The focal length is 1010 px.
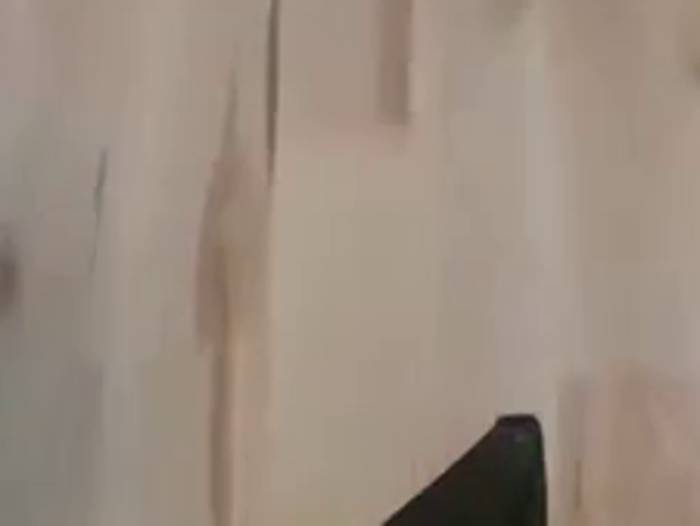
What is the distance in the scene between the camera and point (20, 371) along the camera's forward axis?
33.1 centimetres

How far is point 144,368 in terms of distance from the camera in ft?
1.057

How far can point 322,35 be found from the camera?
0.338 metres

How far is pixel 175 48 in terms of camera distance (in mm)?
349

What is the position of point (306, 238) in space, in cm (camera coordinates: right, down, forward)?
(-1.2, -0.8, 32.1)

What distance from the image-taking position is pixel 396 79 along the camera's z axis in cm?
32.8

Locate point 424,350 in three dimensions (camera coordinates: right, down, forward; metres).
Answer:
(0.023, 0.026, 0.303)

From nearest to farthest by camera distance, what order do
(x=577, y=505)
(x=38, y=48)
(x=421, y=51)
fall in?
(x=577, y=505)
(x=421, y=51)
(x=38, y=48)

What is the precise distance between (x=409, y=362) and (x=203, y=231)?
3.07 inches

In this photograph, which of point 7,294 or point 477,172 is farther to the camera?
point 7,294

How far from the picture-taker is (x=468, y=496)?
0.083 metres

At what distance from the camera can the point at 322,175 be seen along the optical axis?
1.068 ft

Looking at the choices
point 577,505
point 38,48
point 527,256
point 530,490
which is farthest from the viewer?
point 38,48

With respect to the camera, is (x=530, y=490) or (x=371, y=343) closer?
(x=530, y=490)

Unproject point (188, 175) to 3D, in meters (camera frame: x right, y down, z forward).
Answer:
(-0.049, -0.027, 0.336)

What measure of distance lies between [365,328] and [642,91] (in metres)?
0.114

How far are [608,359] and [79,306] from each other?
0.163 m

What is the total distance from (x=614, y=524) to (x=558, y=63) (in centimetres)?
14.4

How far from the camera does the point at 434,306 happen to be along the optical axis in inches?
12.05

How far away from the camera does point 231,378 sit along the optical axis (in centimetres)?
31.5

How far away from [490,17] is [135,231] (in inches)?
5.18

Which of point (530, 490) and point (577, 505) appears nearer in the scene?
point (530, 490)

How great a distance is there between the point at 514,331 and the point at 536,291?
0.55 inches
